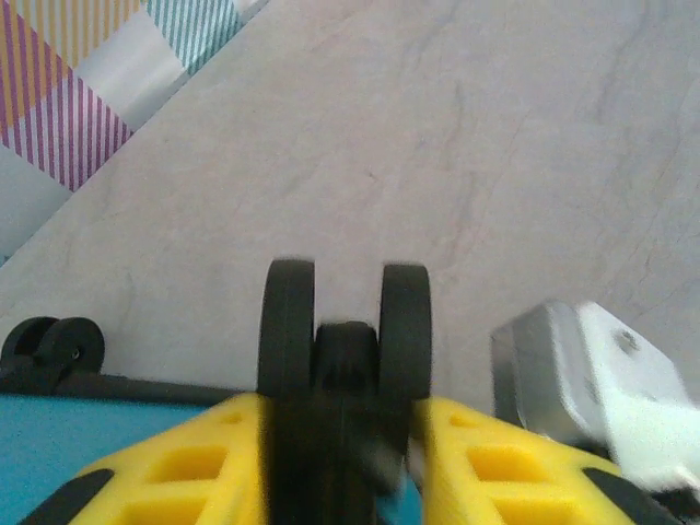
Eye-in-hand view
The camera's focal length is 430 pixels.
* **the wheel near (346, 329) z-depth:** 91 millimetres
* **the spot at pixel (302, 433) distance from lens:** 80 millimetres
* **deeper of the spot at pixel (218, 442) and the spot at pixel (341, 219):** The spot at pixel (341, 219)
